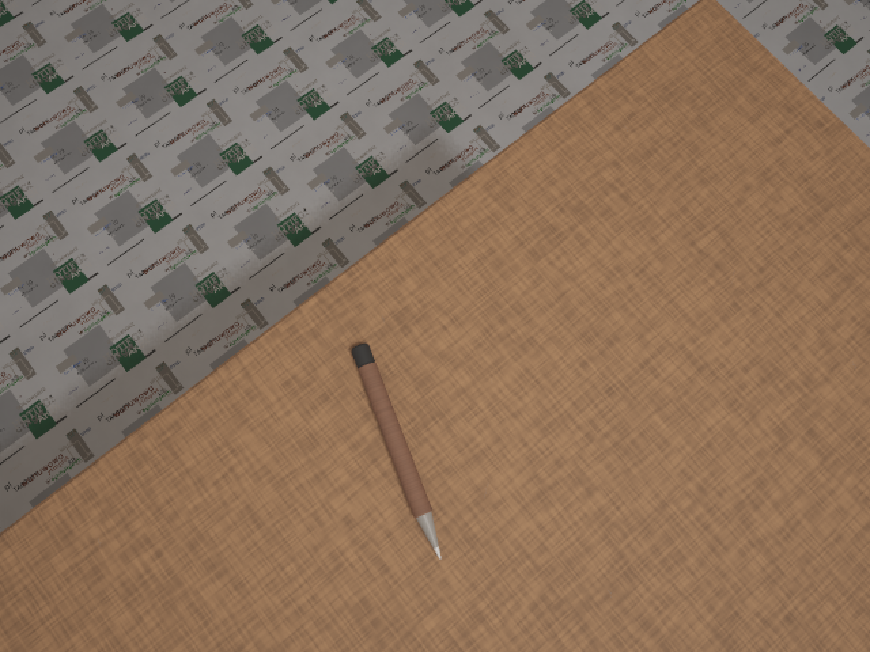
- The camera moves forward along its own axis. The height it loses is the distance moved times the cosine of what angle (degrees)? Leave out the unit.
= 12
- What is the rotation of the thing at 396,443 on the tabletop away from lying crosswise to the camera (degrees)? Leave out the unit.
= 68
